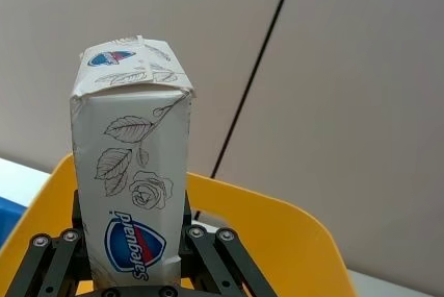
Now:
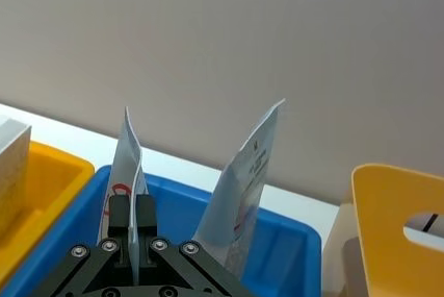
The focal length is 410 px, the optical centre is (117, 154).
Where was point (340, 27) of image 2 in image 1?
[105, 16]
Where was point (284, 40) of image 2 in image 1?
[58, 25]
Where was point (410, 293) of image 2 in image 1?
hidden
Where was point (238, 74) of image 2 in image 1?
[21, 58]
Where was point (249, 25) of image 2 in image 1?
[25, 8]
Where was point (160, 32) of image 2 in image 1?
out of view
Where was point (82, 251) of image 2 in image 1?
on the gripper
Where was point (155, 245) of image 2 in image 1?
on the gripper
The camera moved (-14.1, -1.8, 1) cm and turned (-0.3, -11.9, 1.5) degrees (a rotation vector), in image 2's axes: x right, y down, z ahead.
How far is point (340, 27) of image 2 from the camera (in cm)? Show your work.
Match in image 1: (105, 16)
Lens distortion: small
Without the rotation = (105, 16) rotated by (0.3, 11.9, -1.5) degrees = (187, 11)
Parallax in x = 187 - 340 = -153 px
Pixels from centre = 187 - 117 = 70 px
Depth = (focal length · move right - pixels from centre · move ahead) / parallax = (410 · (-14.1) - 70 · 1) / (-153) = (-5781 - 70) / (-153) = -5851 / (-153) = 38.2 cm
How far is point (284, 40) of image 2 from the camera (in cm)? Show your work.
Match in image 1: (58, 25)
Lens distortion: small
Without the rotation = (58, 25) rotated by (0.3, 11.9, -1.5) degrees = (140, 24)
Parallax in x = 140 - 284 = -144 px
Pixels from centre = 140 - 117 = 23 px
Depth = (focal length · move right - pixels from centre · move ahead) / parallax = (410 · (-14.1) - 23 · 1) / (-144) = (-5781 - 23) / (-144) = -5804 / (-144) = 40.3 cm
